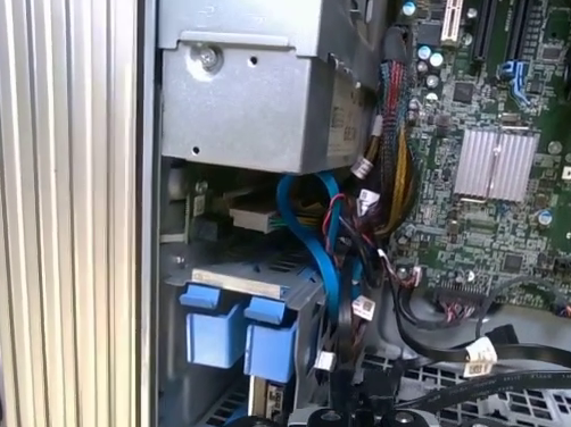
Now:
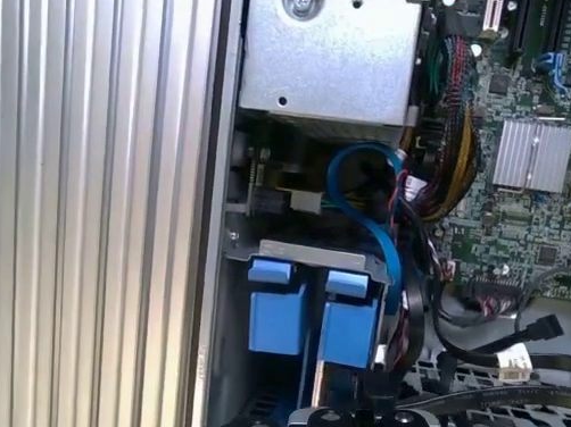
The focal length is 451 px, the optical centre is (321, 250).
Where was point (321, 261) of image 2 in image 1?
[244, 288]
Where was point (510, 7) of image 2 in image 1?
[470, 14]
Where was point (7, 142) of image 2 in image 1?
[25, 151]
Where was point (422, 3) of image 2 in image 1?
[311, 59]
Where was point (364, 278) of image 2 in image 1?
[281, 305]
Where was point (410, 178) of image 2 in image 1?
[364, 193]
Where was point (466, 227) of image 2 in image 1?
[432, 235]
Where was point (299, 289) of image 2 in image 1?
[230, 310]
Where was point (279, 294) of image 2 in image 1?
[210, 316]
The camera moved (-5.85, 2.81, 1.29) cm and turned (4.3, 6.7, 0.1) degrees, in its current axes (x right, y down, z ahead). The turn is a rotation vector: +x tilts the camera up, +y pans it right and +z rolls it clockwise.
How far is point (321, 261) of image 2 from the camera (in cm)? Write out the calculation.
Match in image 1: (244, 288)
Lens distortion: small
Corrected for the turn = (244, 288) rotated by (-4.3, -6.7, -0.1) degrees = (187, 324)
Shift in x = 187 − 321 = -134 px
Pixels from centre = 187 − 321 = -134 px
Depth = (focal length × move right − pixels from centre × move ahead) ÷ shift = (451 × (-5.85) − (-134) × 1.29) ÷ (-134) = (-2638.35 − (-172.86)) ÷ (-134) = -2465.49 ÷ (-134) = 18.4 cm
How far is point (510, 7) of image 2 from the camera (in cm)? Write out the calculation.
Match in image 1: (470, 14)
Lens distortion: small
Corrected for the turn = (470, 14) rotated by (-4.3, -6.7, -0.1) degrees = (409, 62)
Shift in x = 409 − 510 = -101 px
Pixels from centre = 409 − 321 = 88 px
Depth = (focal length × move right − pixels from centre × move ahead) ÷ shift = (451 × (-5.85) − 88 × 1.29) ÷ (-101) = (-2638.35 − 113.52) ÷ (-101) = -2751.87 ÷ (-101) = 27.2 cm
